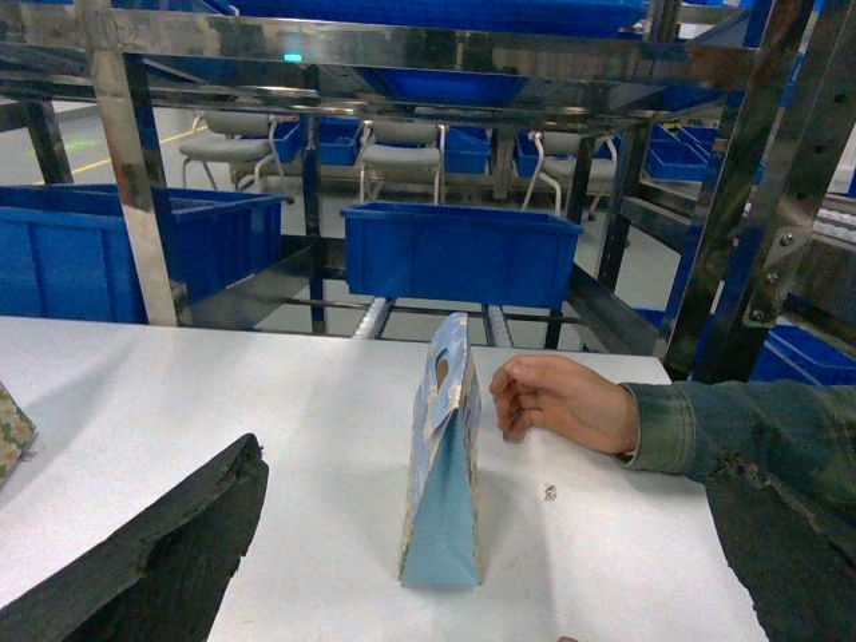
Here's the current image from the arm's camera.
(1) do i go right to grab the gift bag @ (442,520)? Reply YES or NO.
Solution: NO
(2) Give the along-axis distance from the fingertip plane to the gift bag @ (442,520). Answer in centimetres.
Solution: 15.3 centimetres from the fingertips.
